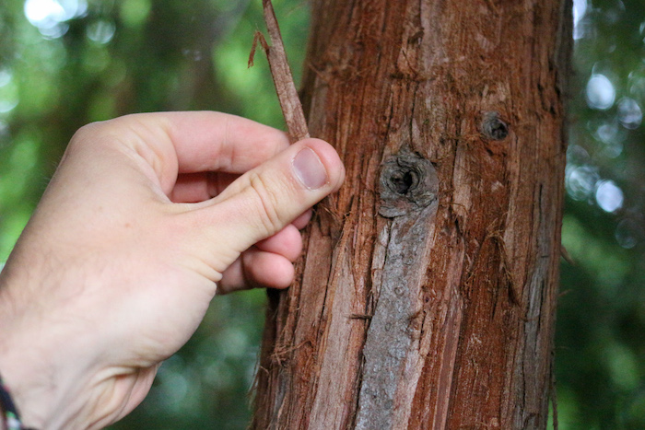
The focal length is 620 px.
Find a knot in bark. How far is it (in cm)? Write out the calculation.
Position in the image: (406, 184)
Edge pixels: (388, 217), (421, 156)
Span in the image = √((421 - 388)² + (217 - 156)²) = 69 px
True span ≈ 3.2 cm
Distance = focal length × true span / span in the image = 620 × 3.2 / 69 = 28.8 cm
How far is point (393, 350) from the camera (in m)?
0.27
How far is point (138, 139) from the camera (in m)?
0.30
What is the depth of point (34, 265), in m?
0.26
